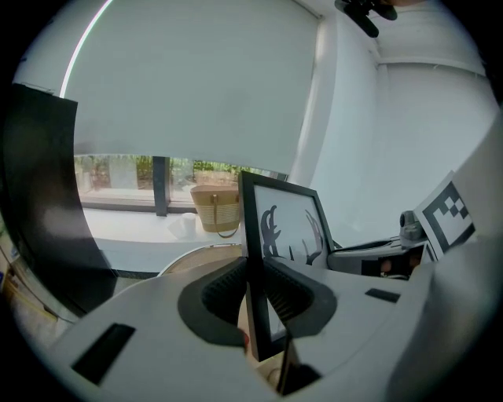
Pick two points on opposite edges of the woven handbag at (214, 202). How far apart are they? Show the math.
True size ~ 26.0 cm
Endpoints: (214, 186), (215, 232)
Apparent size = sqrt((215 - 214)**2 + (232 - 186)**2) = 46 px
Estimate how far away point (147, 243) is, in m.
0.460
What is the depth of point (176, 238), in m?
0.552
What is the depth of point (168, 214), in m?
0.694
